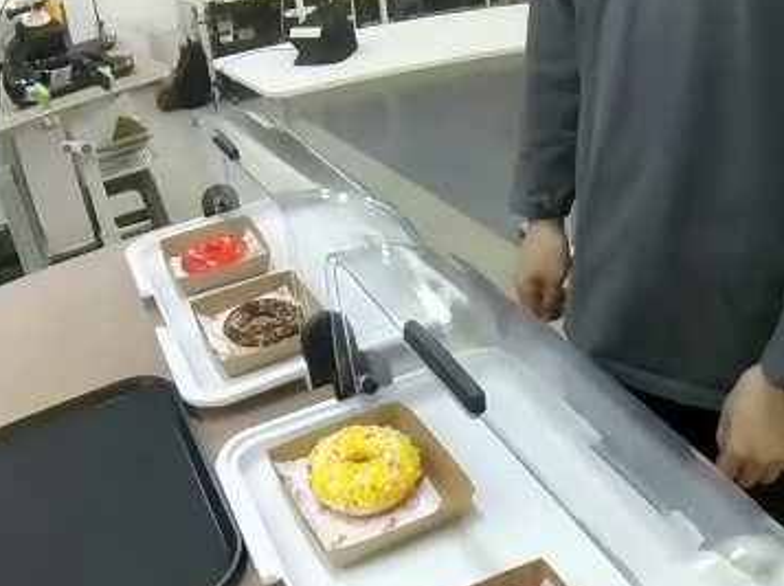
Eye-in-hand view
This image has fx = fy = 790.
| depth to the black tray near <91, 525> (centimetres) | 65 |
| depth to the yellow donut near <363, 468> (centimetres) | 62 |
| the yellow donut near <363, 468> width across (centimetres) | 9 |
